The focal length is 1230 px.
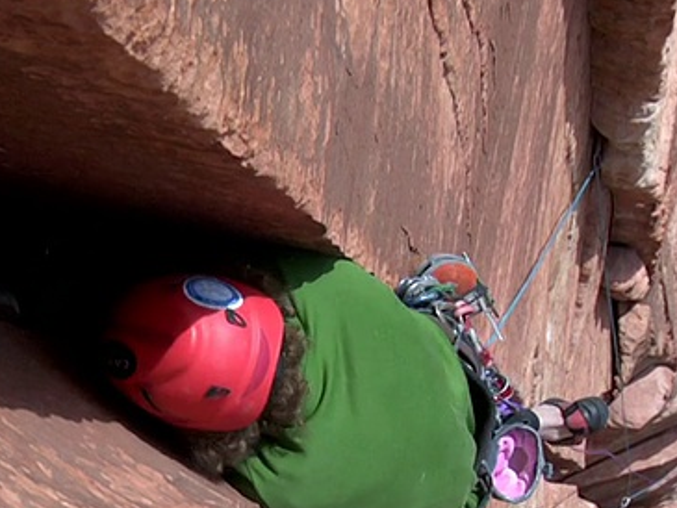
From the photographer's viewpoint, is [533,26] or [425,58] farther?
[533,26]

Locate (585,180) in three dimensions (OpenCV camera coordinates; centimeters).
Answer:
(107, -32, 534)

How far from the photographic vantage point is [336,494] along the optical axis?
204 centimetres

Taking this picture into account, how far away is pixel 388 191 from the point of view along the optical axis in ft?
8.05

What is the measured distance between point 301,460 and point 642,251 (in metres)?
4.78

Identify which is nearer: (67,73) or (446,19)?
(67,73)

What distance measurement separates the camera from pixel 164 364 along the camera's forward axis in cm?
175

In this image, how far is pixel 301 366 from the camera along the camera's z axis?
198 centimetres

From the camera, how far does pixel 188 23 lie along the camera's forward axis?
4.45 ft

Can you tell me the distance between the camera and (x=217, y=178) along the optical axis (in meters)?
1.66

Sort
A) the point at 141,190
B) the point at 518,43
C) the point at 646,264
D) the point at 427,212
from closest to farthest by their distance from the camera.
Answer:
1. the point at 141,190
2. the point at 427,212
3. the point at 518,43
4. the point at 646,264

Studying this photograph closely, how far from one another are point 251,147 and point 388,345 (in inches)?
25.8

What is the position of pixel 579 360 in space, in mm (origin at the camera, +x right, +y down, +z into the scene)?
(1209, 535, 6168)

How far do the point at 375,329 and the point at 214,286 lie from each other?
39cm

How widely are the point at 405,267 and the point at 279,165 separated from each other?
109 cm

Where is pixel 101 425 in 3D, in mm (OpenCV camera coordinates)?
(-349, 252, 1808)

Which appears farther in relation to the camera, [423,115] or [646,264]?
[646,264]

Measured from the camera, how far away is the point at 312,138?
186 cm

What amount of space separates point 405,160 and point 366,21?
53 cm

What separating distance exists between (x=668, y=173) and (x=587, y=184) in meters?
0.67

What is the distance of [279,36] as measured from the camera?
1.66m

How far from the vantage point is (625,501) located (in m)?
7.94

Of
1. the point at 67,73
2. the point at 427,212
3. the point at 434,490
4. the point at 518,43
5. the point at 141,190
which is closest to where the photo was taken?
the point at 67,73
